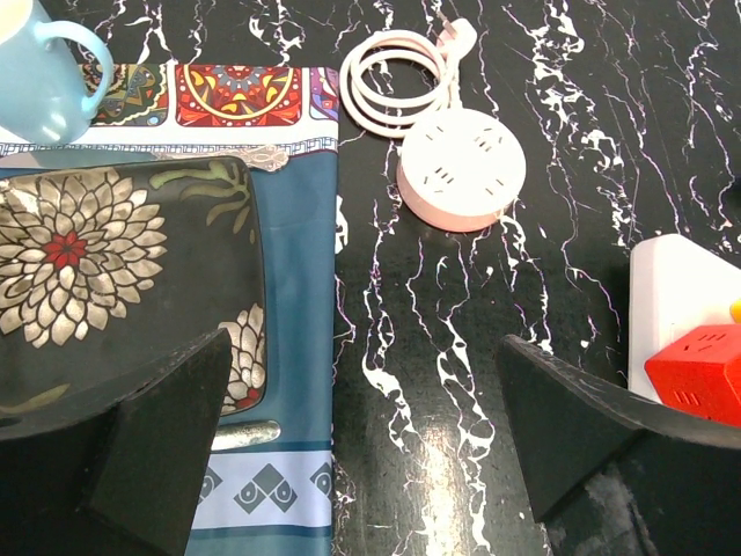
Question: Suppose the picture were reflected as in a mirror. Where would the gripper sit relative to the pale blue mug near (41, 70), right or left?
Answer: Left.

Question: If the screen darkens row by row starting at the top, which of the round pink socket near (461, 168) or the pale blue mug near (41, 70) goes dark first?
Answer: The pale blue mug.

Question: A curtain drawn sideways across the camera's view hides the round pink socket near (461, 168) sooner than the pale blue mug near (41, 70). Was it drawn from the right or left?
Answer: Right.

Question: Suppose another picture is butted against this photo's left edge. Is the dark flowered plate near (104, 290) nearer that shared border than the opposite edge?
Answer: Yes.

